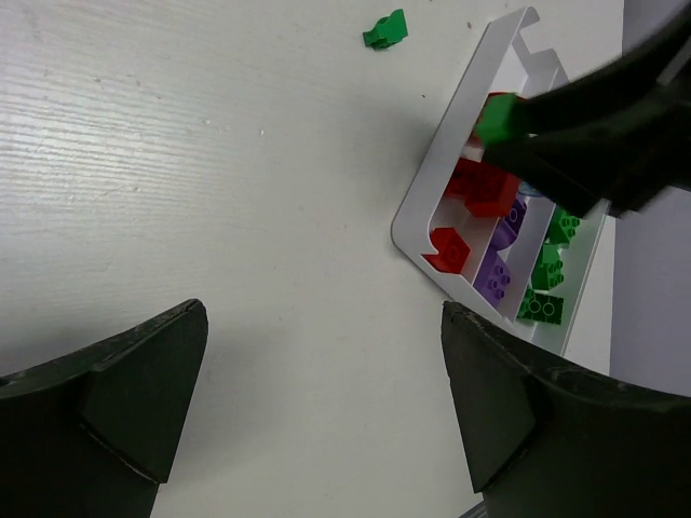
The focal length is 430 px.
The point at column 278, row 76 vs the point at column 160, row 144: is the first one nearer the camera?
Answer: no
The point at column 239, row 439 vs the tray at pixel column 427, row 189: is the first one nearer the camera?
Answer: yes
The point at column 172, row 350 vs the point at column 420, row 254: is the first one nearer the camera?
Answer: yes
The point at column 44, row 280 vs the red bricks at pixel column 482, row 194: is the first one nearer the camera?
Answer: yes
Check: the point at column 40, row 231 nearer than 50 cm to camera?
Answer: yes
